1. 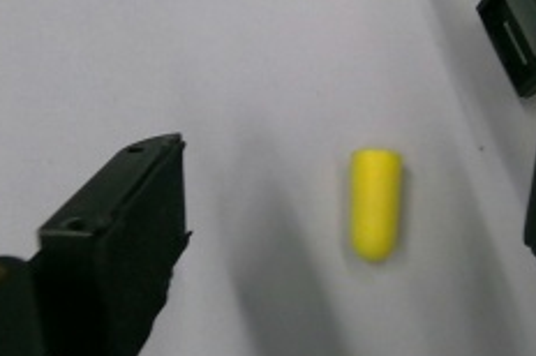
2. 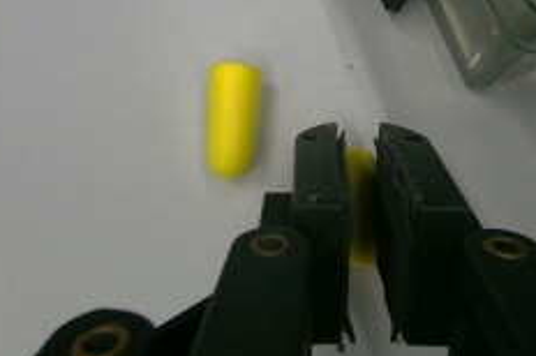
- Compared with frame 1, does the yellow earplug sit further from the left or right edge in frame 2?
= right
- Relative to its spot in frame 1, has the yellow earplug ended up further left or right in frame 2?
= left
